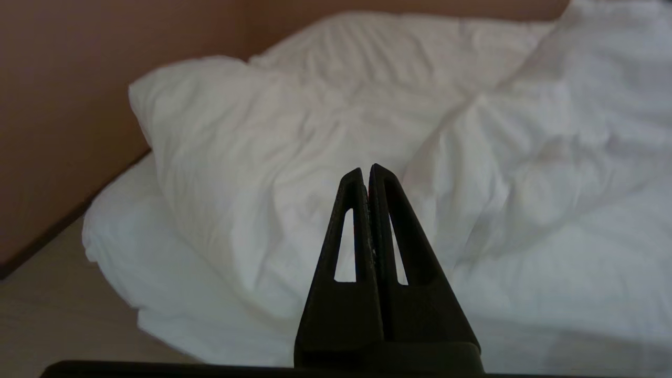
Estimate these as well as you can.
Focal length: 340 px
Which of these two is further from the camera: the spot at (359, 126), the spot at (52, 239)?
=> spot at (52, 239)
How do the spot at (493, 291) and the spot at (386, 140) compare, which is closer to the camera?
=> spot at (493, 291)
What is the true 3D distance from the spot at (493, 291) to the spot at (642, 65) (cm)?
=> 52.8
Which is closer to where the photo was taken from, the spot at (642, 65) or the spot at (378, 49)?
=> spot at (642, 65)
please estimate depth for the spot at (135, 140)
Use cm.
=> 164.4
